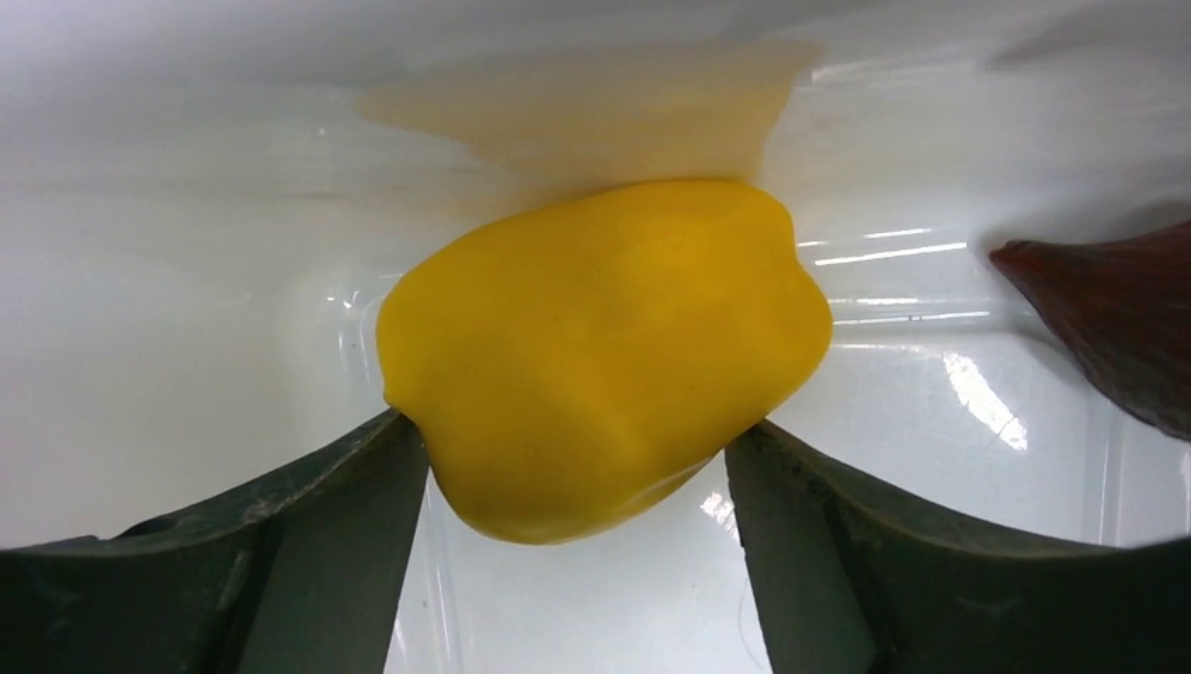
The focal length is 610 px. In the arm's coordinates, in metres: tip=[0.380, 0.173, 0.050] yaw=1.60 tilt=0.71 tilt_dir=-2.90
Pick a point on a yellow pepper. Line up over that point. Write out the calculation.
Yellow pepper: at (606, 330)
Going straight down, the gripper lands at: (576, 419)
Error right in the picture ≈ 0.010 m
Error up in the picture ≈ 0.026 m
Picture right, in the arm's axes = (cos(yaw), sin(yaw)) = (cos(1.60), sin(1.60)) = (-0.029, 1.000)
Picture up, in the arm's axes = (-sin(yaw), cos(yaw)) = (-1.000, -0.029)
Move = error right · picture right + error up · picture up = 0.010 · (-0.029, 1.000) + 0.026 · (-1.000, -0.029) = (-0.026, 0.009) m
New position = tip + move = (0.380, 0.173) + (-0.026, 0.009) = (0.354, 0.182) m
Distance to move = √((-0.026)² + 0.009²) = 0.028 m
Lined up already (within 0.02 m)? 0.028 ≥ 0.02, so no
